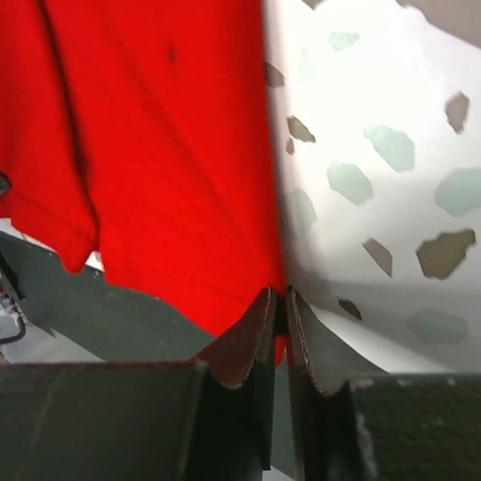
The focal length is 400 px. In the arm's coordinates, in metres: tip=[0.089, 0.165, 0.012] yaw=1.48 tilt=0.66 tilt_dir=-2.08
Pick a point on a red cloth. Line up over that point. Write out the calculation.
Red cloth: pixel (119, 109)
Spot straight below the gripper: (293, 281)
Offset right in the image ≈ -0.075 m
Offset up in the image ≈ 0.056 m
Image right, in the arm's axes = (cos(yaw), sin(yaw)) = (cos(1.48), sin(1.48)) = (0.091, 0.996)
Image up, in the arm's axes = (-sin(yaw), cos(yaw)) = (-0.996, 0.091)
Move = offset right × image right + offset up × image up = -0.075 × (0.091, 0.996) + 0.056 × (-0.996, 0.091) = (-0.063, -0.070) m
Goal = tip + move = (0.089, 0.165) + (-0.063, -0.070) = (0.026, 0.095) m
Distance to move = √((-0.063)² + (-0.070)²) = 0.094 m
Already lined up (within 0.02 m)? 0.094 ≥ 0.02, so no
